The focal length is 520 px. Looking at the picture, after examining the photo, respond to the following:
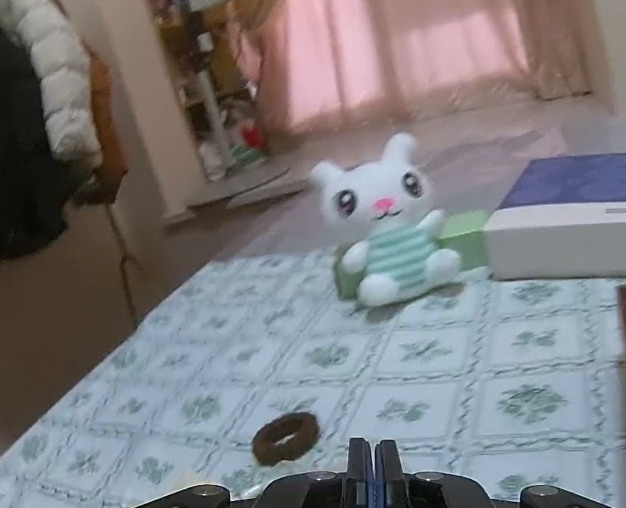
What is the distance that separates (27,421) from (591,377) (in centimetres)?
148.3

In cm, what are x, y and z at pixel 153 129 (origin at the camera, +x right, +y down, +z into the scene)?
(-57.1, -45.2, 177.6)

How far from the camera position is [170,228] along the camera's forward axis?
5.924 ft

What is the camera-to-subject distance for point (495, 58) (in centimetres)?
187.3

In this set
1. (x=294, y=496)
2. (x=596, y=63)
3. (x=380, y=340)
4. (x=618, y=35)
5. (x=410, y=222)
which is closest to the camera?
(x=294, y=496)

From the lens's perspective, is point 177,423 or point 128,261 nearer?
point 177,423

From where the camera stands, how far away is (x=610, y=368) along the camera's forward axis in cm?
34.1

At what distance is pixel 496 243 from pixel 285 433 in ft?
0.954

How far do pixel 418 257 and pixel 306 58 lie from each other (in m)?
1.840

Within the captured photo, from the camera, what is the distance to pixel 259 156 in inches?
85.69

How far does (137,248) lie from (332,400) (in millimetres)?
1441

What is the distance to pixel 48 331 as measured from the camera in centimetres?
141.1

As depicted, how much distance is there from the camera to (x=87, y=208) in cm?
155.0

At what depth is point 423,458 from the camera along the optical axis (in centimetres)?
32.7

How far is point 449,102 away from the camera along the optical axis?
1.989 metres

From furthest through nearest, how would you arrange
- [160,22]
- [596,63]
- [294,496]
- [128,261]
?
[160,22] > [128,261] > [596,63] > [294,496]

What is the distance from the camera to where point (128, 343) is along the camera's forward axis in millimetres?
677

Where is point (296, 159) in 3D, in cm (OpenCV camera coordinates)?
(-6.3, -35.4, 193.7)

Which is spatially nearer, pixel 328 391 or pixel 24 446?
pixel 328 391

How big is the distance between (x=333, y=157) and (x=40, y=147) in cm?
100.4

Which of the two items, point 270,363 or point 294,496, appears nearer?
point 294,496

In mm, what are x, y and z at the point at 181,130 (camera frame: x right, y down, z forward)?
(-499, -470, 1898)

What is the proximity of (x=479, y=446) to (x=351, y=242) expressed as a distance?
29.1 cm
